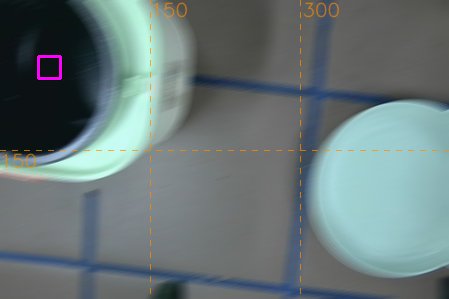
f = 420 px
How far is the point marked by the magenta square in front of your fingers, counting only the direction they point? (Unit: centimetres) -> 25.3 centimeters.
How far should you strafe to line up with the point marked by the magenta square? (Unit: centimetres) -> Left: 23.2 centimeters.
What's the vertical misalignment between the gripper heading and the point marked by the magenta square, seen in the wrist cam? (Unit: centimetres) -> Up: 10.0 centimeters.
